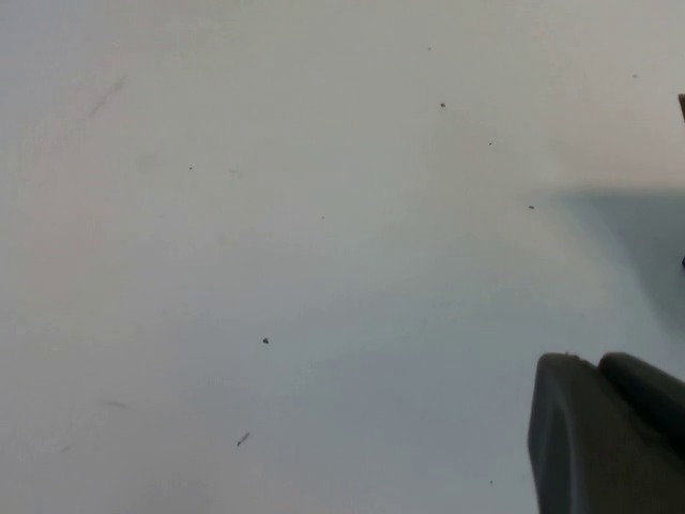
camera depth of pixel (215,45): 17.7 inches
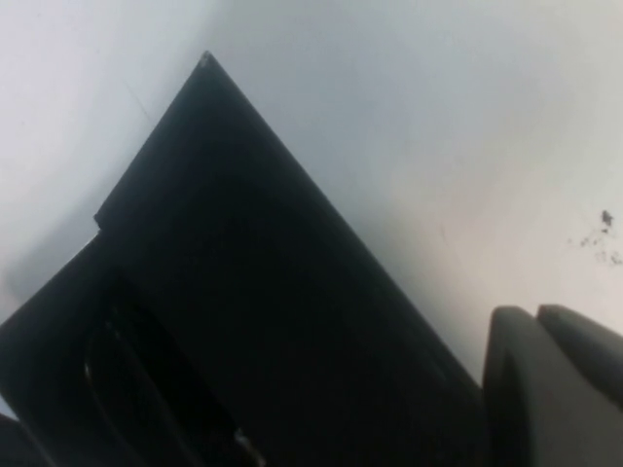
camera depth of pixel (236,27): 8.2 inches
